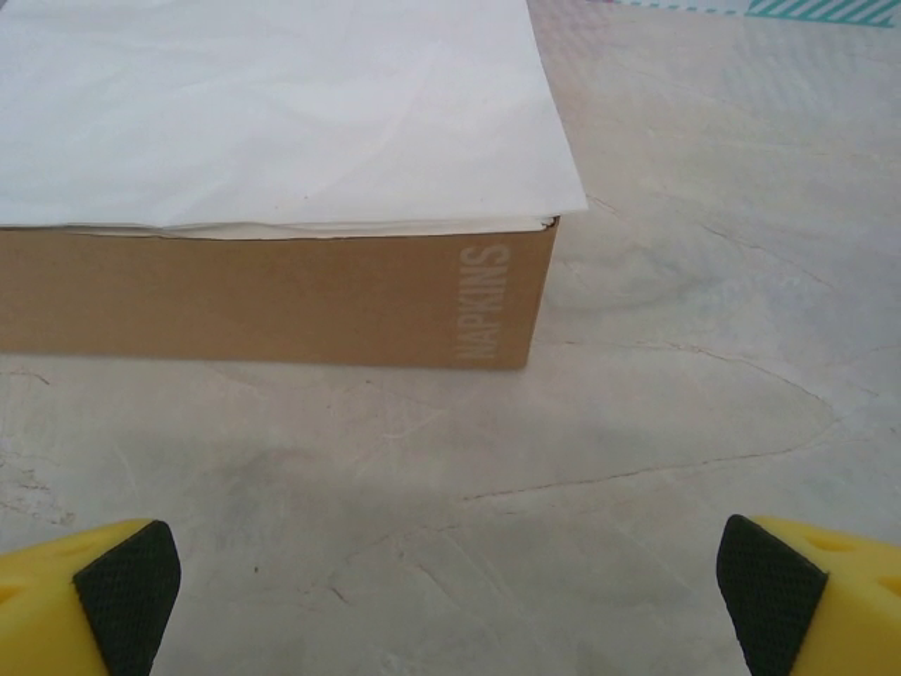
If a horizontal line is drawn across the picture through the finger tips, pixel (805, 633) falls below it.
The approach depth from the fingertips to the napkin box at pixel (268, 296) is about 7.2 cm.
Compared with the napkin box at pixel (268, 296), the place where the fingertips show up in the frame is lower.
